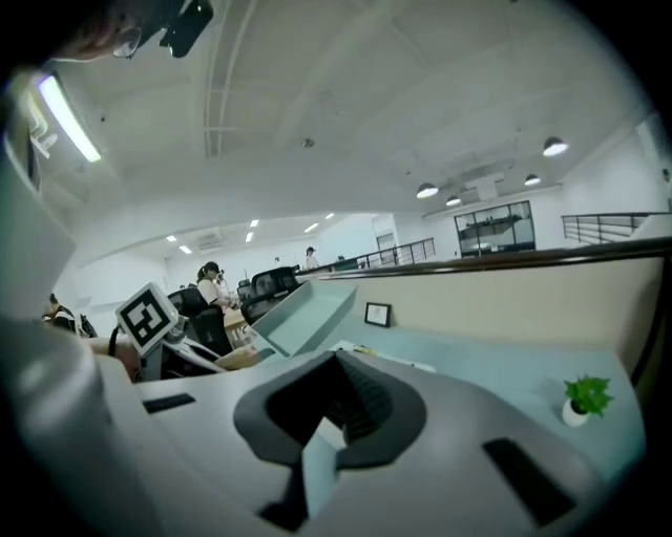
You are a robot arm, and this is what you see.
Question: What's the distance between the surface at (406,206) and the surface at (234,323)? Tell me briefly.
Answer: Just about 5.77 m.

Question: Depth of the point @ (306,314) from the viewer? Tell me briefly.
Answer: Somewhere near 0.36 m.

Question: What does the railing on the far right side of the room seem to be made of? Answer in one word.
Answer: Metal

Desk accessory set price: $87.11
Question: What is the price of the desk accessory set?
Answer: The desk accessory set costs $87.11.

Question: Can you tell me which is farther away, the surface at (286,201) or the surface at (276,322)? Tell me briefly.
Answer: The surface at (286,201).

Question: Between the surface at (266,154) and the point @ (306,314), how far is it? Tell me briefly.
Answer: That's roughly 3.33 m.

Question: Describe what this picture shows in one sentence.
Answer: A fisheye camera on a grey gripper looks over a pale blue-green desk with a tilted tray, a small framed item and a potted plant, with people and office chairs in the background.

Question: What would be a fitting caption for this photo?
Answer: A gripper's wide-angle view of a desk in a bright, open office.

